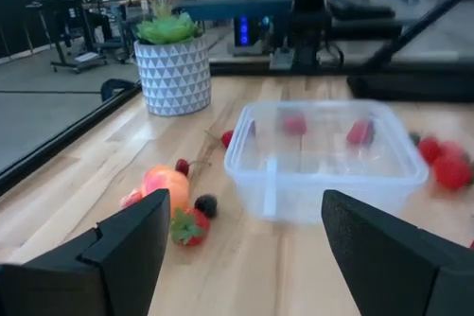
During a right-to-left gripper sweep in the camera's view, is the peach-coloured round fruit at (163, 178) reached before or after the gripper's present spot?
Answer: After
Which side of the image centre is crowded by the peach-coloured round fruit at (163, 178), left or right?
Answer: Left
